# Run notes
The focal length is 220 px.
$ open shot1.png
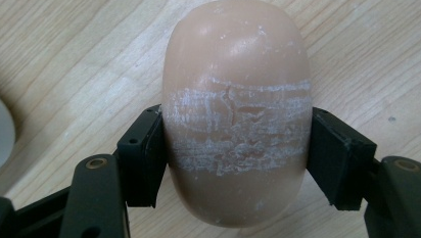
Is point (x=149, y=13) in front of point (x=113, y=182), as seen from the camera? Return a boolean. false
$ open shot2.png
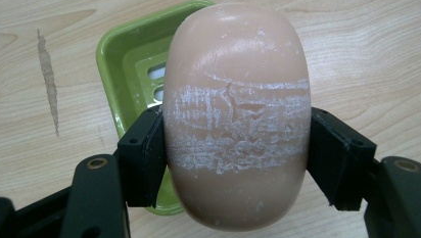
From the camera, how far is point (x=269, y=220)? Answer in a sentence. The range from the camera to point (x=269, y=220) is 3 inches.
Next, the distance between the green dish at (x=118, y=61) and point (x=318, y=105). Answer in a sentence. The actual distance between the green dish at (x=118, y=61) and point (x=318, y=105) is close to 6 inches.
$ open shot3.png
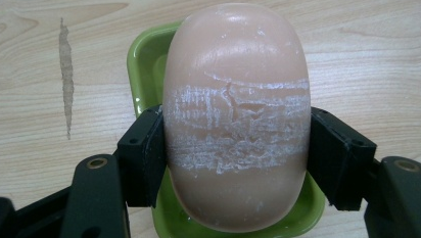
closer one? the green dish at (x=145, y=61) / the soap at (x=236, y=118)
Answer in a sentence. For the green dish at (x=145, y=61) versus the soap at (x=236, y=118), closer to the camera is the soap.
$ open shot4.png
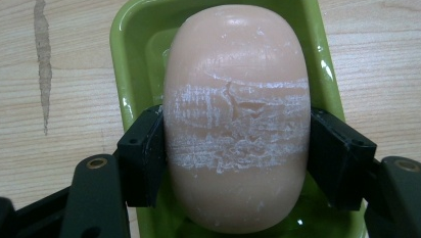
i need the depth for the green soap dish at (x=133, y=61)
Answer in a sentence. The depth at the green soap dish at (x=133, y=61) is 4 inches.
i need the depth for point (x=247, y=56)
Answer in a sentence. Seen from the camera, point (x=247, y=56) lies at a depth of 3 inches.
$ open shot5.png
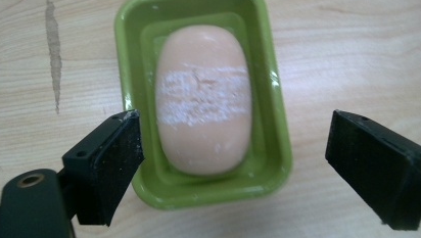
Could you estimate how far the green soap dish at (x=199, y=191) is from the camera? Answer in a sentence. Seen from the camera, the green soap dish at (x=199, y=191) lies at a depth of 5 inches.
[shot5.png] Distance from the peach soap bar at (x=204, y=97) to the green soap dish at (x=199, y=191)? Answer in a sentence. The vector from the green soap dish at (x=199, y=191) to the peach soap bar at (x=204, y=97) has a length of 2 inches.
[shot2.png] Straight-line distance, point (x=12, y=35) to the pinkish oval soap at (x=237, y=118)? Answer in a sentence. The Euclidean distance from point (x=12, y=35) to the pinkish oval soap at (x=237, y=118) measures 9 inches.
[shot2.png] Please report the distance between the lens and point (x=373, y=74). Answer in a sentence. Point (x=373, y=74) appears at a camera distance of 7 inches.
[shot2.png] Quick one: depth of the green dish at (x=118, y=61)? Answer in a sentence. Relative to the camera, the green dish at (x=118, y=61) sits at a depth of 6 inches.
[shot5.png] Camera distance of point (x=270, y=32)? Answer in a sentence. The estimated depth of point (x=270, y=32) from the camera is 5 inches.
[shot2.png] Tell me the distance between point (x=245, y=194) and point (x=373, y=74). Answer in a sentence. Point (x=245, y=194) and point (x=373, y=74) sit about 6 inches from each other.
